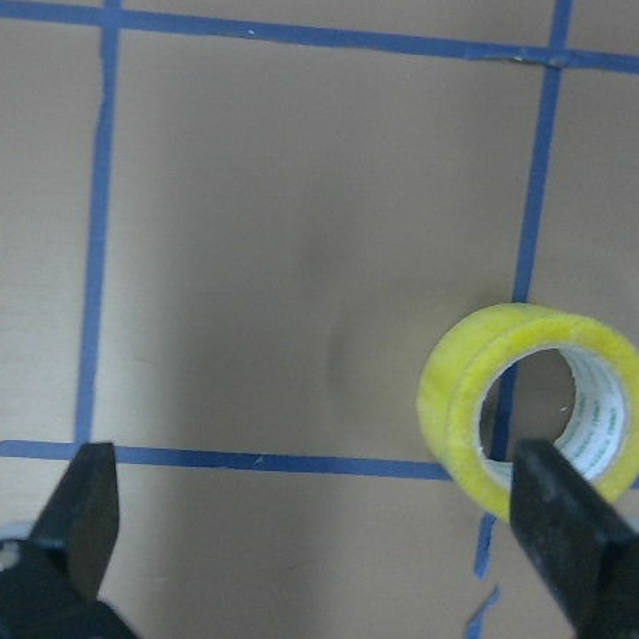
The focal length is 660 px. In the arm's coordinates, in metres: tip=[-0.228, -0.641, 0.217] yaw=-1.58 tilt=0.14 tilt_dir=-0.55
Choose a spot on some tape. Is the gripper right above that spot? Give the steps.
Tape: at (607, 437)
Going straight down, the gripper lands at: (268, 333)
Error right in the image: about 0.176 m
Error up in the image: about -0.055 m
Image right, in the arm's axes = (cos(yaw), sin(yaw)) = (cos(-1.58), sin(-1.58)) = (-0.009, -1.000)
Image up, in the arm's axes = (-sin(yaw), cos(yaw)) = (1.000, -0.009)
Move = error right * image right + error up * image up = 0.176 * (-0.009, -1.000) + (-0.055) * (1.000, -0.009) = (-0.057, -0.176) m
Goal = tip + move = (-0.228, -0.641) + (-0.057, -0.176) = (-0.285, -0.817) m
Distance to move = sqrt((-0.057)^2 + (-0.176)^2) = 0.185 m
Lined up (within 0.02 m)? 0.185 >= 0.02, so no
